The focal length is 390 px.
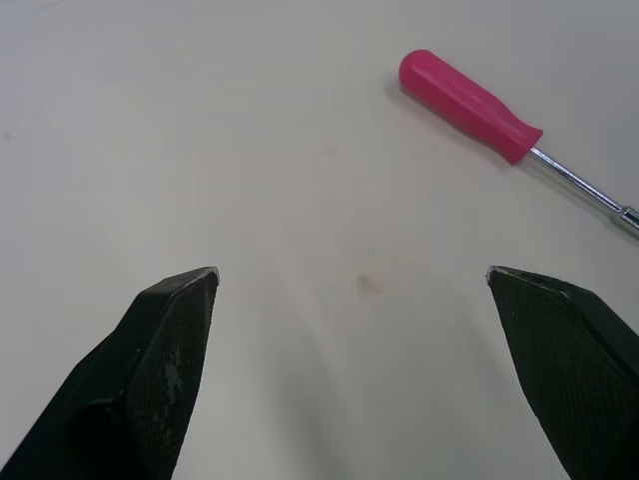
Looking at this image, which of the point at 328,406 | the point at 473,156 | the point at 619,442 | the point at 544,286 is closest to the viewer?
the point at 619,442

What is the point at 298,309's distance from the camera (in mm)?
190

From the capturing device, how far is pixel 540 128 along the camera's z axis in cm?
21.9

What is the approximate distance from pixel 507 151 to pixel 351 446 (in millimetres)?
167

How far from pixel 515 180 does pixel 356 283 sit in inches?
4.11

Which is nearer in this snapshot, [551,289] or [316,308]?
[551,289]

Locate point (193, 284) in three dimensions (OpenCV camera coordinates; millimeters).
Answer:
(-27, 10, 82)

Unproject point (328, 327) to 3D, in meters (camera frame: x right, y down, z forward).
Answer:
(0.003, 0.042, 0.186)

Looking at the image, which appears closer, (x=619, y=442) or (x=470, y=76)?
(x=619, y=442)

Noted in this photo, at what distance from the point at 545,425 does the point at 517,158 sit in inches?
6.47

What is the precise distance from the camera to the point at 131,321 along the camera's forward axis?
6.6 centimetres

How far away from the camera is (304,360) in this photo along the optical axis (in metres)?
0.182

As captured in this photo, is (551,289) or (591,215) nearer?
(551,289)

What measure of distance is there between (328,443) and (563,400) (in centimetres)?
12.1

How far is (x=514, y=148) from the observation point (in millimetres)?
205

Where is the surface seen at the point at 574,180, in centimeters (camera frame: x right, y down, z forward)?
(13.2, -3.0, 20.3)

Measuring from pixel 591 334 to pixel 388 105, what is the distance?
195 mm

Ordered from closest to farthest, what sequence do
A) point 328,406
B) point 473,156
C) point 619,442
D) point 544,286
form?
point 619,442 < point 544,286 < point 328,406 < point 473,156

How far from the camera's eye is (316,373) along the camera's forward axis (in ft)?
0.591

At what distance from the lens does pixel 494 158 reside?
21.7cm

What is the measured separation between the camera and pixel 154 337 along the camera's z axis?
63 millimetres

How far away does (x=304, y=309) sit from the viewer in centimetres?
19.0

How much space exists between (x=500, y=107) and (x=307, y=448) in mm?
194
